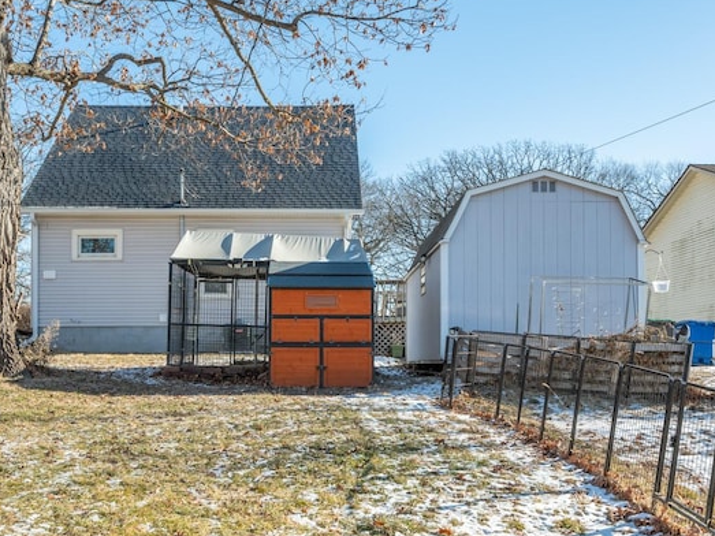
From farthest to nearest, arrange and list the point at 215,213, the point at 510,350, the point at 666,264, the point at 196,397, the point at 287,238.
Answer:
the point at 666,264 > the point at 215,213 > the point at 287,238 > the point at 510,350 > the point at 196,397

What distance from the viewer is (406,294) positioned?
19.9m

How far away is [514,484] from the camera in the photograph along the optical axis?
5620 mm

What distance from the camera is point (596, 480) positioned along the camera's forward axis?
582cm

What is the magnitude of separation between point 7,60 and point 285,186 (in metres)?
9.16

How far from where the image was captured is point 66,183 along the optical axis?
59.6 feet

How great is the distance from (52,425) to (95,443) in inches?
38.9

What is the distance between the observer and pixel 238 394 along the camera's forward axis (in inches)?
402

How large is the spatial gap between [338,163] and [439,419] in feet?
39.2

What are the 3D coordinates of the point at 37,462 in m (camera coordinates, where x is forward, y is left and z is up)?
(5.65, 2.45, -1.49)

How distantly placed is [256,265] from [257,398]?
12.9 feet

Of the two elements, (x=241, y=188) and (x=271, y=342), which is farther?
(x=241, y=188)

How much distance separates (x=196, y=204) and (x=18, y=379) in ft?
28.5

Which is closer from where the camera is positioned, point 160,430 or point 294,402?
point 160,430

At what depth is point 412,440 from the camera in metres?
7.03

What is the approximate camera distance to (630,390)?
791 centimetres

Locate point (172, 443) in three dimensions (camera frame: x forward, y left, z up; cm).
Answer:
(653, 162, -154)

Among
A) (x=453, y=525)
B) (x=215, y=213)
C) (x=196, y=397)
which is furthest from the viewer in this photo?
(x=215, y=213)

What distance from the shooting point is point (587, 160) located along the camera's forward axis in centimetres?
4285

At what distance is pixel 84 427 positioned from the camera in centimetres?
713

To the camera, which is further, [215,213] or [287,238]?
[215,213]

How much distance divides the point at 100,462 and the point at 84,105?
848cm

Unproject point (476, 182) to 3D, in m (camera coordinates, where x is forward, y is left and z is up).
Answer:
(39.24, -6.17, 4.44)
